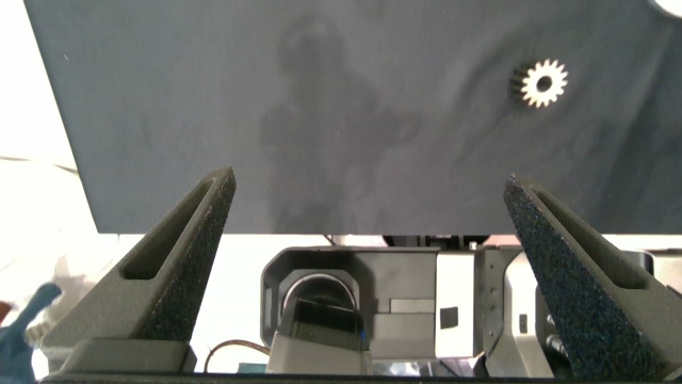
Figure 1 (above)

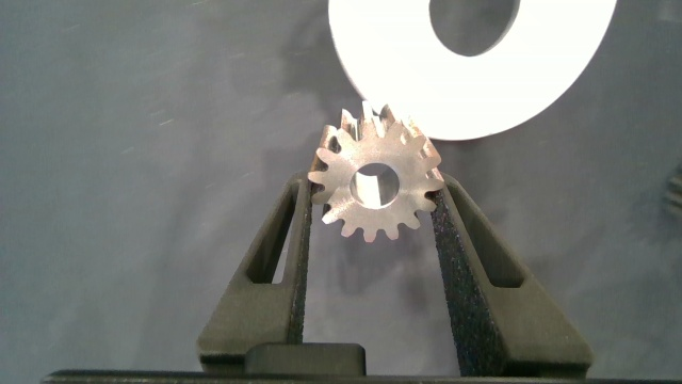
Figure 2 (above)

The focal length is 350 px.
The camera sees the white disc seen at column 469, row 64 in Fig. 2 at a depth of 18.4 cm.
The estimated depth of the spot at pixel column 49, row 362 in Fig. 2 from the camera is 26.4 cm.
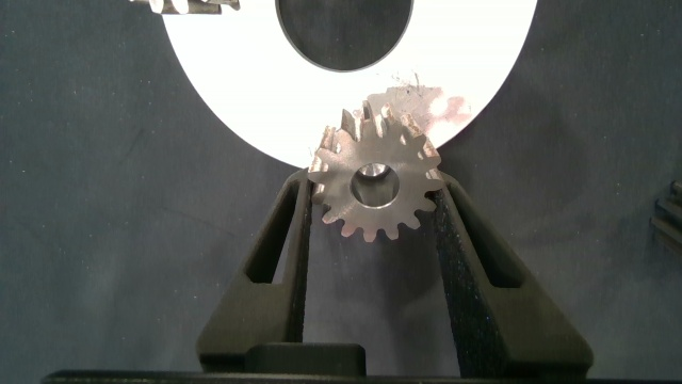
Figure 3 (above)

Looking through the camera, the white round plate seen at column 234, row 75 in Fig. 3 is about 13.9 cm away.
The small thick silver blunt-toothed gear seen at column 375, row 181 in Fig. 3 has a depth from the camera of 12.1 cm.
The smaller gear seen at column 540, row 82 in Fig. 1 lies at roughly 32.4 cm from the camera.
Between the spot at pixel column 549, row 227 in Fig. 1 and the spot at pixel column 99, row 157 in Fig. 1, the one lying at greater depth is the spot at pixel column 99, row 157 in Fig. 1.
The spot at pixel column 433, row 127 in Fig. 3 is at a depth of 14.4 cm.
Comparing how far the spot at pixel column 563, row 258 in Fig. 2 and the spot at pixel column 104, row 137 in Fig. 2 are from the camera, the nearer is the spot at pixel column 104, row 137 in Fig. 2.
